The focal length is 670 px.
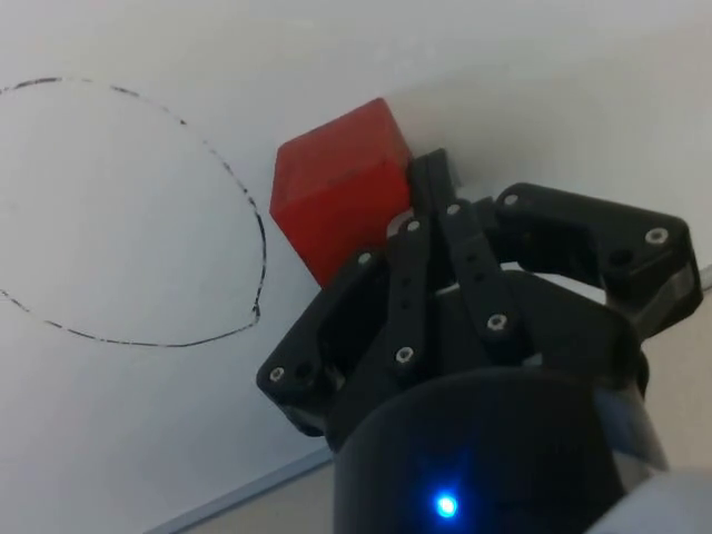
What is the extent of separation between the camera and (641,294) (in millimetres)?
148

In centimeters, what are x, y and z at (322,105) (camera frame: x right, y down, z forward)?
(-1.4, -6.9, 26.8)

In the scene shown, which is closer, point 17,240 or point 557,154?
point 557,154

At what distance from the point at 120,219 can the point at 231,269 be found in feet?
0.18

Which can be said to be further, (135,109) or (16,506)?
(16,506)

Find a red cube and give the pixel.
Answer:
[340,187]

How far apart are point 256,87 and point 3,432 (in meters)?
0.27

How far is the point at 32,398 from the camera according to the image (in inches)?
14.90

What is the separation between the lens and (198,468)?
0.43 meters

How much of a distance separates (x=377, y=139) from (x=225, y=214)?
0.09 metres

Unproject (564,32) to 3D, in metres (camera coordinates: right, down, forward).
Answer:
(0.076, -0.091, 0.253)

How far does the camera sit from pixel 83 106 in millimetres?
266

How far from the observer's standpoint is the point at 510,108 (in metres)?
0.27

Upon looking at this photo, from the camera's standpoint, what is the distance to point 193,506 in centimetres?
45.6

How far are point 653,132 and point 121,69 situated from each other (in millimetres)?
213

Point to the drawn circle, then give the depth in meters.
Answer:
(122,211), 0.298 meters

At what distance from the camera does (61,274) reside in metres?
0.32

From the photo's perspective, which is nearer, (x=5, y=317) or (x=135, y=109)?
(x=135, y=109)

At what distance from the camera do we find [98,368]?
36.4 cm
